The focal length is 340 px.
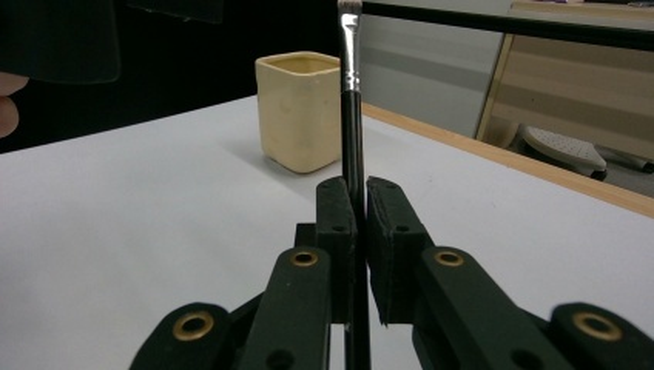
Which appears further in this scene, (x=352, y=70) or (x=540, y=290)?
(x=540, y=290)

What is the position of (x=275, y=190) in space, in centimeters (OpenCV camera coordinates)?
(-5.1, 0.6, 33.7)

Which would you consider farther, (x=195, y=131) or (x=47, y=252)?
(x=195, y=131)

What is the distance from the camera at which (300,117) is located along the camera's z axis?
32.3 centimetres

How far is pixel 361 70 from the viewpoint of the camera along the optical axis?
1.72 metres

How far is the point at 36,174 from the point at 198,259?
0.23 metres

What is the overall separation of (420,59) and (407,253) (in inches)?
62.01

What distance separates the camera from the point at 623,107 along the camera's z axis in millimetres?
1101

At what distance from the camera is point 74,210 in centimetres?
29.6

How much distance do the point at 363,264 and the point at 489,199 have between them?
0.962 feet

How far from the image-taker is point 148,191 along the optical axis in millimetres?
325

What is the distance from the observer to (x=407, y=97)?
1608mm

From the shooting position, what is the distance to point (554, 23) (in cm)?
89.0

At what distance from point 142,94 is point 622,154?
2.19 m

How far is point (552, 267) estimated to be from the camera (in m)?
0.26

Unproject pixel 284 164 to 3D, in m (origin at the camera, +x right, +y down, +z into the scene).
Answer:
(-0.045, -0.022, 0.365)

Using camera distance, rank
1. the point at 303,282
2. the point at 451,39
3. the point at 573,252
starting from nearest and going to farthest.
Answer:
the point at 303,282 < the point at 573,252 < the point at 451,39

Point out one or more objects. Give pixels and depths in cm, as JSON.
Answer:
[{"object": "cup", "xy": [301, 108], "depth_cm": 31.7}, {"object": "brush", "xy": [350, 100], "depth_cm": 10.0}]
